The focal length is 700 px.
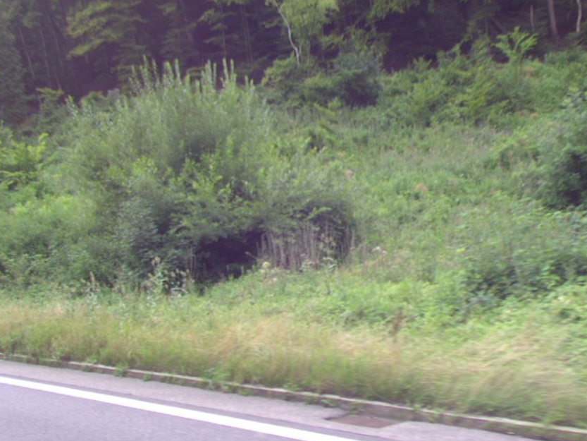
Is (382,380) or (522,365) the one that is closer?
(522,365)

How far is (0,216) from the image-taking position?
3386cm

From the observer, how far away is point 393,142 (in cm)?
4258

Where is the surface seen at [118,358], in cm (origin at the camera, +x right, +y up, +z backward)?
(-294, -226, -1193)

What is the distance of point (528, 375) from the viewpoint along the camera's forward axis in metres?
7.24

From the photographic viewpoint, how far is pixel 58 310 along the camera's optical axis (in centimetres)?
1765

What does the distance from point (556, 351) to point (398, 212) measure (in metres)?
22.0

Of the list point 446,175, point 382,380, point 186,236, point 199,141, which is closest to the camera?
point 382,380

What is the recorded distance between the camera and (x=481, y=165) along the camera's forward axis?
32.5 meters

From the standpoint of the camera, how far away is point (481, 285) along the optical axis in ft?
40.6

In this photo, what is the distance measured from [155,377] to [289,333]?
2.26m

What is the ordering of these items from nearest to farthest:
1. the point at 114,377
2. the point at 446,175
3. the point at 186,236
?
the point at 114,377 < the point at 186,236 < the point at 446,175

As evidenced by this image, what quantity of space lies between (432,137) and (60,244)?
24.0 metres

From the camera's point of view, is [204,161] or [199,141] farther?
[199,141]

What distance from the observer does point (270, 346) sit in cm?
1013

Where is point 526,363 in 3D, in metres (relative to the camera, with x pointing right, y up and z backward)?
(2.58, -1.52, -7.53)

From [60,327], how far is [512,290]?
9.18 metres

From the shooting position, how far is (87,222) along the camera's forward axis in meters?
26.9

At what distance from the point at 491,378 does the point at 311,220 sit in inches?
553

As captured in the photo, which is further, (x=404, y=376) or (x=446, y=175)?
(x=446, y=175)

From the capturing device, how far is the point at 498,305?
10863 mm

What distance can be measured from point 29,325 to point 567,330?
38.8 ft

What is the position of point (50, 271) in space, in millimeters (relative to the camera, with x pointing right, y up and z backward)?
(-8538, -1752, -25279)
